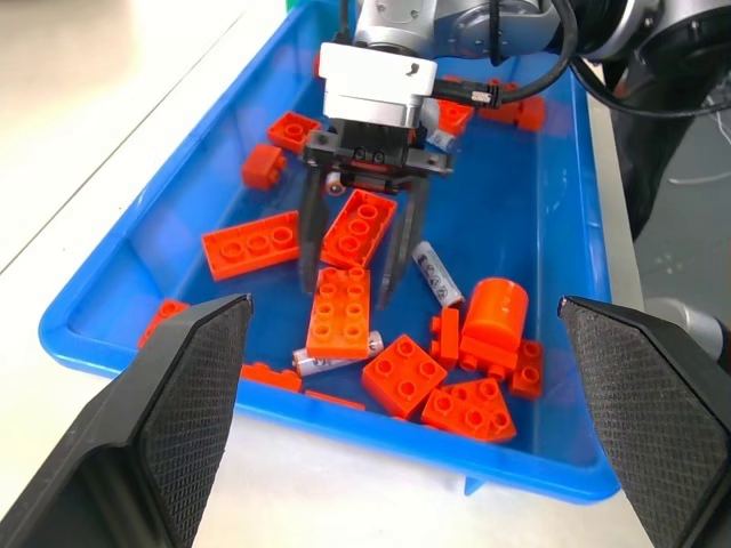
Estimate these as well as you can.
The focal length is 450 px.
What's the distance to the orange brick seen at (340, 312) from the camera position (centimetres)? Roughly 23 centimetres.
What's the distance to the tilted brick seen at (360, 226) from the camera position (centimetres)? Roughly 28 centimetres.
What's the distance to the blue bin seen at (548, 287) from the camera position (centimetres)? Roughly 25 centimetres.
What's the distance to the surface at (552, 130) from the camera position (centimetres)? Roughly 33 centimetres.
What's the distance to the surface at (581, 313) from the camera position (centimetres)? Roughly 9 centimetres.
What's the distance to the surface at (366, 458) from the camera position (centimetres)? Roughly 21 centimetres.
